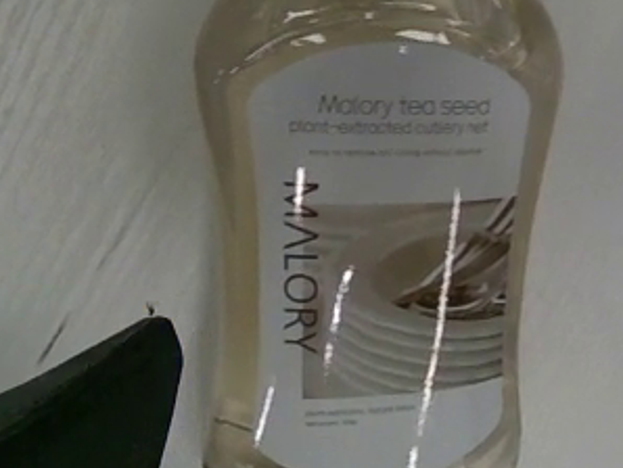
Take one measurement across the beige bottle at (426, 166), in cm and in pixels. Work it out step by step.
Real size ≈ 8.0 cm
Edges: (218, 166), (542, 166)
Apparent size = 542 - 218 = 324 px
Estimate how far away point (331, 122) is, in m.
0.18
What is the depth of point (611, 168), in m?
0.26
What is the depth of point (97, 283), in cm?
22.7
